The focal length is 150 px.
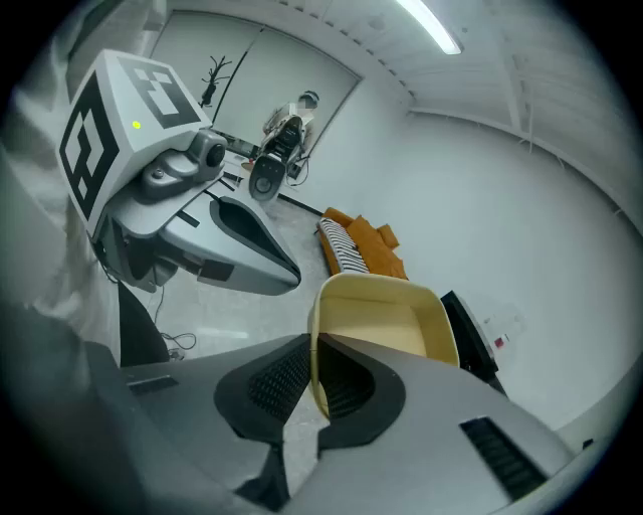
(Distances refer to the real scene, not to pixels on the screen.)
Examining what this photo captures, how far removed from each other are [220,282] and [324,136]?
2972 millimetres

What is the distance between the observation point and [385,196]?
2196 mm

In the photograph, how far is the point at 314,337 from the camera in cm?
10.3

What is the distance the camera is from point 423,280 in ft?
4.80

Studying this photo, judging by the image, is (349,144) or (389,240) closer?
(389,240)

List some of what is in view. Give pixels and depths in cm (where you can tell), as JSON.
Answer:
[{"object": "fridge", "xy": [472, 327]}, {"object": "container", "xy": [387, 323], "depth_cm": 15.2}]

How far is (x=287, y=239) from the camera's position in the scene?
6.592ft

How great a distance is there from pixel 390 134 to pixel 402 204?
160.0 cm

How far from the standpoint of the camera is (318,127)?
7.266 ft

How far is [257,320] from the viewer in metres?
1.08

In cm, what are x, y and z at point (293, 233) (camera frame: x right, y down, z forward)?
(-39.2, -33.9, 218.5)

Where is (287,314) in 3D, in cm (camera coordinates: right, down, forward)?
(-28.7, 50.1, 126.4)

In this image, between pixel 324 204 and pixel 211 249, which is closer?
pixel 211 249

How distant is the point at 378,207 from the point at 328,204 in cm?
106.8

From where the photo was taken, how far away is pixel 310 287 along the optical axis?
1.65 m

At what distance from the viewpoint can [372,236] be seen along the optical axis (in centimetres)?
199.3

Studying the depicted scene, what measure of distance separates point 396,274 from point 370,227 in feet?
2.80

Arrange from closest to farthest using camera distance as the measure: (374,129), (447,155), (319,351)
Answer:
(319,351) < (447,155) < (374,129)
